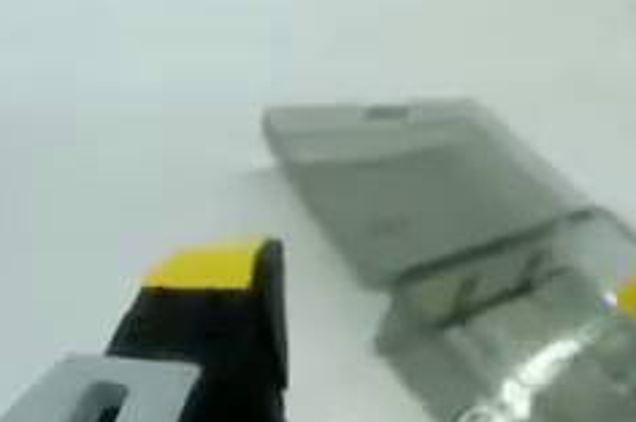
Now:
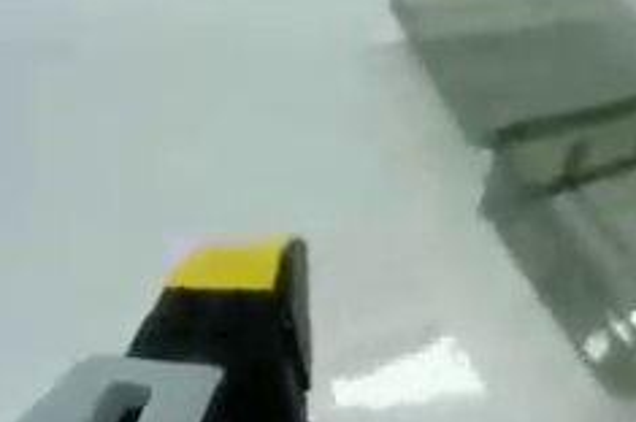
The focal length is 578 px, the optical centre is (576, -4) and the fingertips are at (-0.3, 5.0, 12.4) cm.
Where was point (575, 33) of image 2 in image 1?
[446, 162]
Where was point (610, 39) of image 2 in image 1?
[482, 171]
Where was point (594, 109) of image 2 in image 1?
[480, 247]
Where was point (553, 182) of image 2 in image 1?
[445, 317]
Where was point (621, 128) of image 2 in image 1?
[505, 262]
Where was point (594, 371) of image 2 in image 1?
out of view
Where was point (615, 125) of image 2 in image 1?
[500, 260]
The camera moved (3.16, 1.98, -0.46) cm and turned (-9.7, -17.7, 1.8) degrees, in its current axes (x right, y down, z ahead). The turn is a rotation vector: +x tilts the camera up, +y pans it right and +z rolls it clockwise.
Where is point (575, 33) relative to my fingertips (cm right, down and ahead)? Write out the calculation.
In image 1: (446, 162)
Lens distortion: too large to triangulate
Depth by eye ≈ 37.0 cm
Right of the camera = (x - centre x) · depth / focal length = (575 - 576) · 37.0 / 578 = -0.1 cm
Down from the camera = (y - centre y) · depth / focal length = (33 - (-4)) · 37.0 / 578 = 2.4 cm
Offset = (right, down, depth) - fingertips = (-0.1, 2.4, 37.0) - (-0.3, 5.0, 12.4) = (0.2, -2.6, 24.6) cm
Between the fingers? no
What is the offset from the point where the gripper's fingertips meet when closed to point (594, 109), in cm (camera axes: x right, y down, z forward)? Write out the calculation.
In image 1: (480, 247)
Lens distortion: too large to triangulate
Depth by eye ≈ 27.1 cm
Right of the camera = (x - centre x) · depth / focal length = (594 - 576) · 27.1 / 578 = 0.8 cm
Down from the camera = (y - centre y) · depth / focal length = (109 - (-4)) · 27.1 / 578 = 5.3 cm
Offset = (right, down, depth) - fingertips = (0.8, 5.3, 27.1) - (-0.3, 5.0, 12.4) = (1.1, 0.3, 14.7) cm
Between the fingers? no
